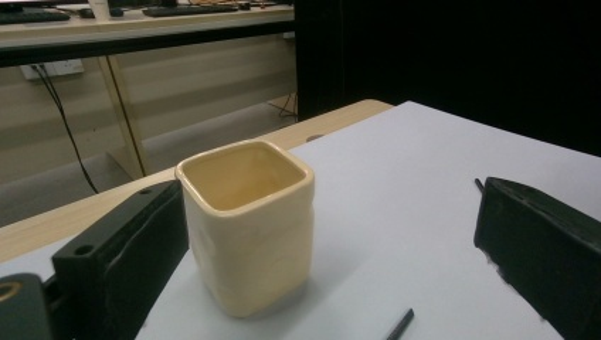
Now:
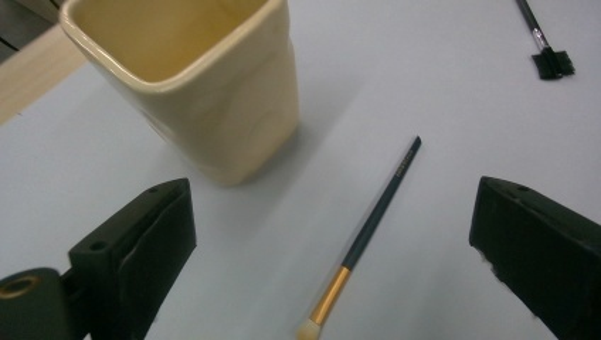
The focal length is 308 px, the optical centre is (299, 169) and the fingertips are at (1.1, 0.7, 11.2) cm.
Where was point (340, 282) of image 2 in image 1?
out of view
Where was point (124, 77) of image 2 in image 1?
[200, 203]
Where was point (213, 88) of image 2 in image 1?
[253, 223]
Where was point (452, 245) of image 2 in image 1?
out of view
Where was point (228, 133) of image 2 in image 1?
[253, 262]
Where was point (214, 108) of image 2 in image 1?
[249, 238]
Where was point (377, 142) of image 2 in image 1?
[374, 306]
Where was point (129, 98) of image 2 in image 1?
[196, 219]
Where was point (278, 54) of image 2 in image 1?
[302, 214]
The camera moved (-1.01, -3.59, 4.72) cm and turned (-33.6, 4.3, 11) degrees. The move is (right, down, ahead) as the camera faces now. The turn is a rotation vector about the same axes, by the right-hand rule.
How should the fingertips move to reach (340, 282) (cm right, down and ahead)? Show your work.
Match in image 1: out of view, so can't triangulate
Estimated depth ≈ 18.5 cm
Right of the camera = (x − centre x) × depth / focal length = (340 − 299) × 18.5 / 308 = 2.5 cm
Down from the camera = (y − centre y) × depth / focal length = (282 − 169) × 18.5 / 308 = 6.8 cm
From the fingertips = (right, down, depth) − fingertips = (2.5, 6.8, 18.5) − (1.1, 0.7, 11.2) = (1.4, 6.1, 7.3) cm
Would closing now pinch that exact spot? no
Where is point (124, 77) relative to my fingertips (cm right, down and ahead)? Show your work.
Match in image 1: (200, 203)
Lens distortion: small
Corrected for the turn = (200, 203) rotated by (33.6, -4.3, -11) degrees = (152, 34)
Shift in y = 34 − 77 = -43 px
Pixels from centre = 34 − 169 = -135 px
Depth = (focal length × move down − pixels from centre × move ahead) / shift = (308 × (-3.59) − (-135) × 4.72) / (-43) = (-1105.72 − (-637.2)) / (-43) = -468.52 / (-43) = 10.9 cm
Right of the camera = (x − centre x) × depth / focal length = (124 − 299) × 10.9 / 308 = -6.2 cm
Down from the camera = (y − centre y) × depth / focal length = (77 − 169) × 10.9 / 308 = -3.3 cm
From the fingertips = (right, down, depth) − fingertips = (-6.2, -3.3, 10.9) − (1.1, 0.7, 11.2) = (-7.3, -4.0, -0.3) cm
Would closing now pinch that exact spot? no
